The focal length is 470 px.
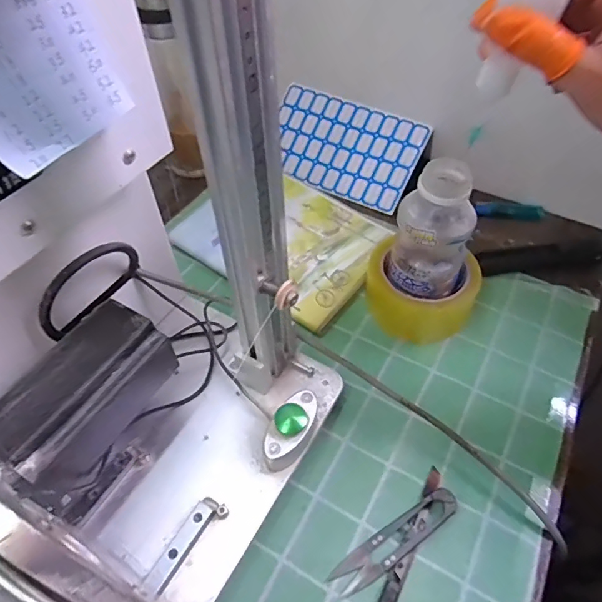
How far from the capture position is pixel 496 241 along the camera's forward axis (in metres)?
0.52

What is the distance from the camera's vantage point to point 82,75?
0.722 ft

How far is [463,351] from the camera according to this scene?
0.43 m

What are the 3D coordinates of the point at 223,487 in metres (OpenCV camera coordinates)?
(-0.056, 0.134, 0.345)

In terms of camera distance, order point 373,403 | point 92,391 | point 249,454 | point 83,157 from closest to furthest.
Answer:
point 83,157
point 92,391
point 249,454
point 373,403

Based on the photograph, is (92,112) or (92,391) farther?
(92,391)

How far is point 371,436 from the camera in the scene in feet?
1.27

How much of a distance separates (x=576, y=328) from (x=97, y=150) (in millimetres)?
433

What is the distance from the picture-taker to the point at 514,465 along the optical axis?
36.8 cm

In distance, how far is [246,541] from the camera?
32.5 cm

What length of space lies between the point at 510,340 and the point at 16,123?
415mm

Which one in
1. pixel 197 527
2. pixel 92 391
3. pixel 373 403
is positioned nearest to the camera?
pixel 92 391

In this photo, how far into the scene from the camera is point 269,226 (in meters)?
0.27

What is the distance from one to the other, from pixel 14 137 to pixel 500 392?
1.277 ft

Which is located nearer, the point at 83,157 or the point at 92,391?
the point at 83,157

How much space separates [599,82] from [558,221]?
324 mm

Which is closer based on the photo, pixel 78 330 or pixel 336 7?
pixel 78 330

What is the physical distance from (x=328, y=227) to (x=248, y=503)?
28.6 cm

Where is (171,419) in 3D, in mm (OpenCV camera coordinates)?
(-102, 94, 380)

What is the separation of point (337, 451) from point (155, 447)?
0.14 m

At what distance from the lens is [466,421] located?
15.24 inches

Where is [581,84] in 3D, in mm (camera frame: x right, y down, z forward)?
(153, -118, 248)

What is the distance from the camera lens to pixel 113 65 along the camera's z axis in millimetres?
231
